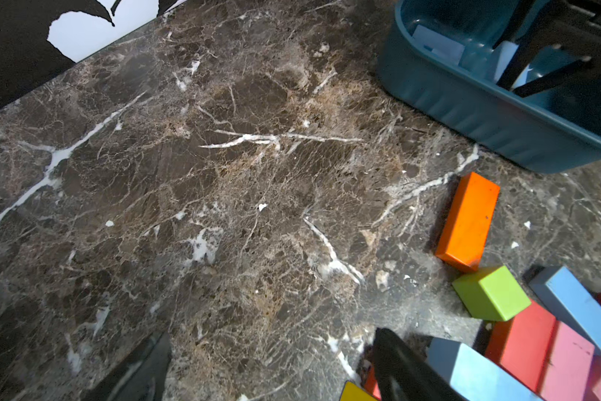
<question>If a spotlight crossed the photo starting at the right edge, would it light the red block near 517,349 after or before lighting the centre?</question>
<answer>before</answer>
<question>When packing items in order from the camera's right side to its left side, would the gripper be packed before the red block near 517,349?</question>
<answer>no</answer>
<question>Which way should the gripper drift, right or left, to steer clear of the blue block near 470,373?</question>
<answer>left</answer>
